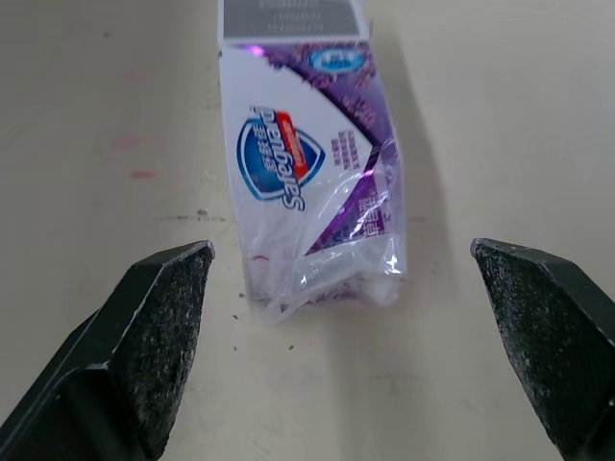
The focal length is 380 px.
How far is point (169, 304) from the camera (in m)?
0.075
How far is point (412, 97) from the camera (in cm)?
18.4
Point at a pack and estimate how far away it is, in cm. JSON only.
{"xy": [310, 178], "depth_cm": 12.8}
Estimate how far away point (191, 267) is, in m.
0.089
